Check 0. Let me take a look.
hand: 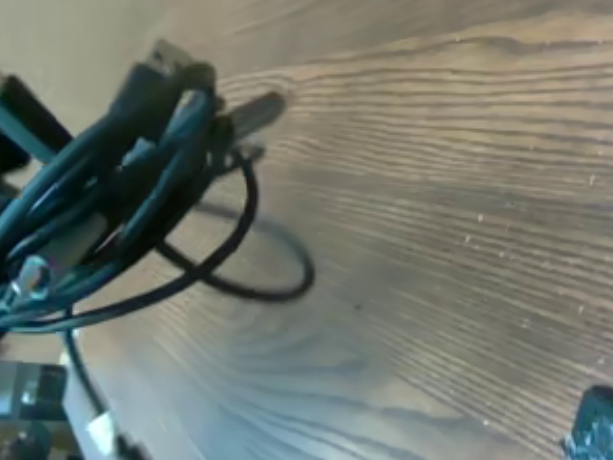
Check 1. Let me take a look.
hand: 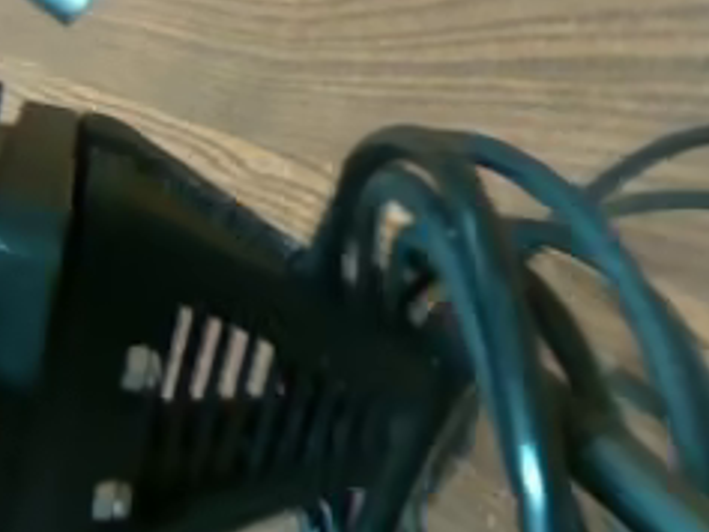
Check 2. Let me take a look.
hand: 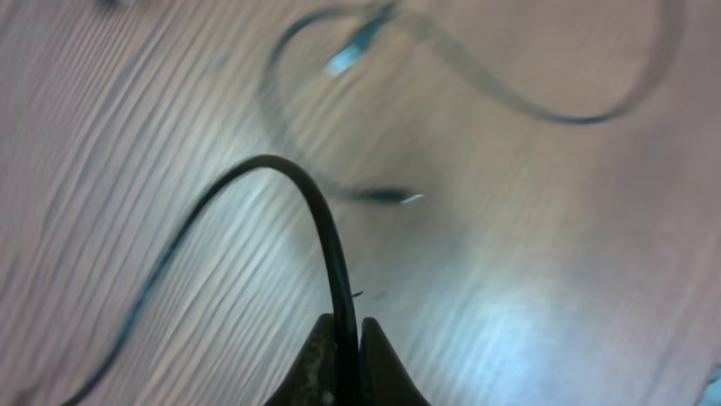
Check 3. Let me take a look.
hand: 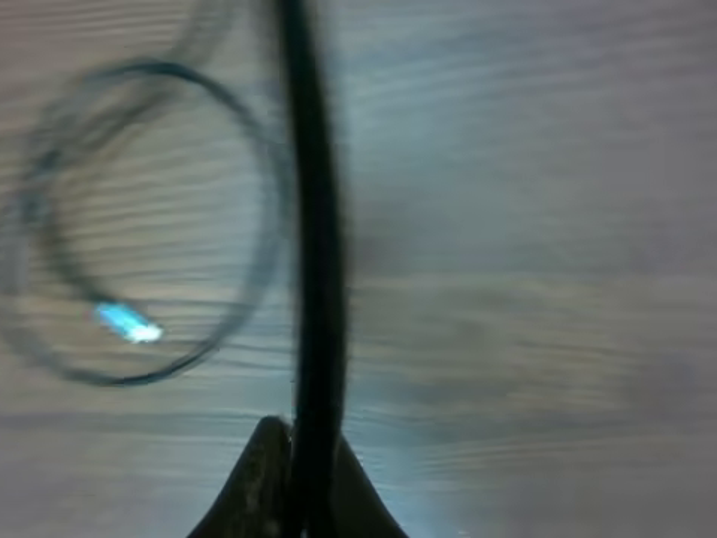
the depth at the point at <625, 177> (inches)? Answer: 9.4 in
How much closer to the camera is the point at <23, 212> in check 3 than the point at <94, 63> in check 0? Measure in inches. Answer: 25.0 in
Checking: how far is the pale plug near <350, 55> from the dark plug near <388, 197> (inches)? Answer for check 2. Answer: 4.4 in
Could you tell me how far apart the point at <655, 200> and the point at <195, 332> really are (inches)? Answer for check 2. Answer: 15.3 in
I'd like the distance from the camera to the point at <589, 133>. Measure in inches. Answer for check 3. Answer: 9.3 in
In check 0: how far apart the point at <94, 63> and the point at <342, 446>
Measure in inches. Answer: 27.2 in
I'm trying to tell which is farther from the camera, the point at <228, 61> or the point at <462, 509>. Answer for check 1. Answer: The point at <228, 61>
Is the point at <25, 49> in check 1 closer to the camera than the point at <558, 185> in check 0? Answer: No
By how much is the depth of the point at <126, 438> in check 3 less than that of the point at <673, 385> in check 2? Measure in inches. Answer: 2.3 in
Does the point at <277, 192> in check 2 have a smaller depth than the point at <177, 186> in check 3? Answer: No
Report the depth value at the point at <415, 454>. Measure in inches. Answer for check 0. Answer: 11.9 in
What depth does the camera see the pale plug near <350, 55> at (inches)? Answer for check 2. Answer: 10.9 in
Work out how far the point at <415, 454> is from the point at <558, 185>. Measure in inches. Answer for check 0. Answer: 5.1 in
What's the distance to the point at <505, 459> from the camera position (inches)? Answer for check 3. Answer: 10.2 in
